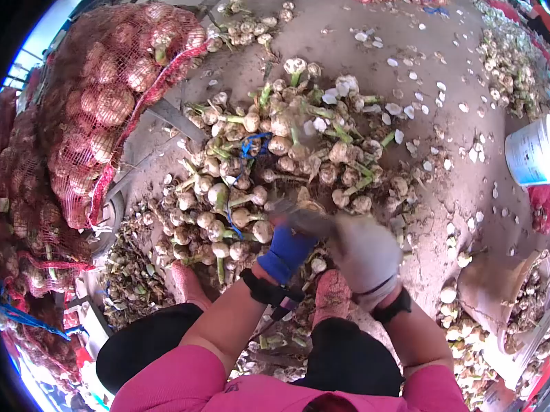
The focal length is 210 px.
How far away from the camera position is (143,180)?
2.201 ft

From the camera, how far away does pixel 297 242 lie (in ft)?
1.076

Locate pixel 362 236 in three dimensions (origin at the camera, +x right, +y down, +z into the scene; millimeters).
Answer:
(110, 38, 248)

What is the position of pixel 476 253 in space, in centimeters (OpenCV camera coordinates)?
(62.0, 14.4, 41.5)

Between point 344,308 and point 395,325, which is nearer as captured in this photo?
point 395,325

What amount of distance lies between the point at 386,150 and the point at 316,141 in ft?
0.639

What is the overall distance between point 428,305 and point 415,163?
0.436 meters

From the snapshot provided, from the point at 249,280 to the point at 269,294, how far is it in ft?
0.123

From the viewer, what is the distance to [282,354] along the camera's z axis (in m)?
0.529

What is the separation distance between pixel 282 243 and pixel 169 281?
529 mm

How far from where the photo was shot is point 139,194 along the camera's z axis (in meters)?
0.669

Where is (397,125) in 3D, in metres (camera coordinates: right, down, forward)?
(0.348, -0.240, 0.509)

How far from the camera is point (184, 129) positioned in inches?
19.12

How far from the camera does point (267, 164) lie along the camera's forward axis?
0.585 meters

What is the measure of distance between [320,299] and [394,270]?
0.954 feet

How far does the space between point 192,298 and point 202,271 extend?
0.094m

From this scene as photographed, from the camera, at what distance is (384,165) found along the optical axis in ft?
1.714

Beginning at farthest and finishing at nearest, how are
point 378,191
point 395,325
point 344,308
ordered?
point 378,191, point 344,308, point 395,325

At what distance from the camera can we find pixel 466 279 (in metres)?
0.393

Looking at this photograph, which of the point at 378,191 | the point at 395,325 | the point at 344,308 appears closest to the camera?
the point at 395,325

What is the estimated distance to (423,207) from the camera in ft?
1.603
